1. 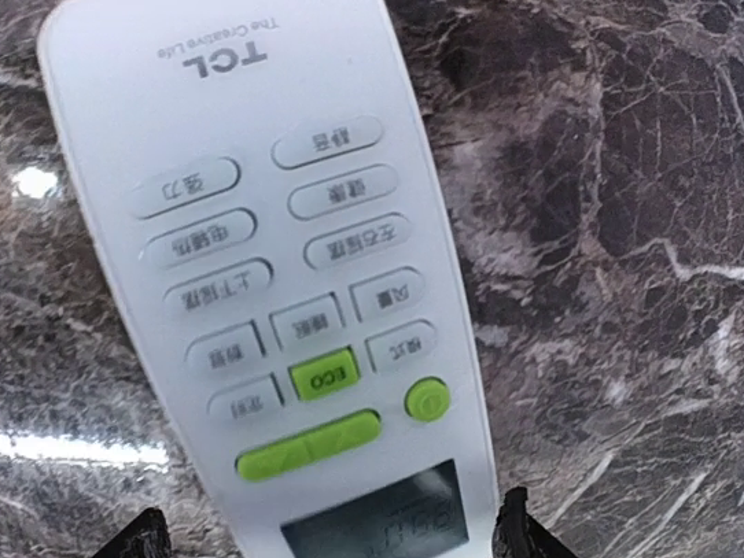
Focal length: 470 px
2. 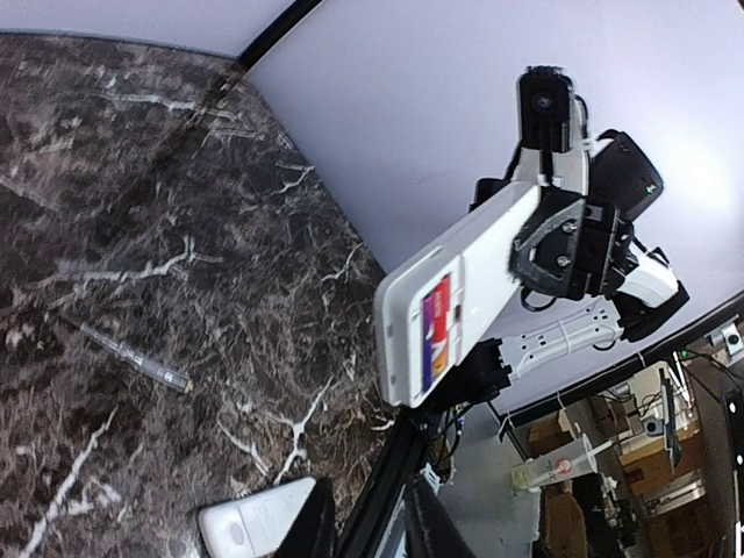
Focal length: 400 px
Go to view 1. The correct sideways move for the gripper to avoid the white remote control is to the right.
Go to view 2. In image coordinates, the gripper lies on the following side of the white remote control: right.
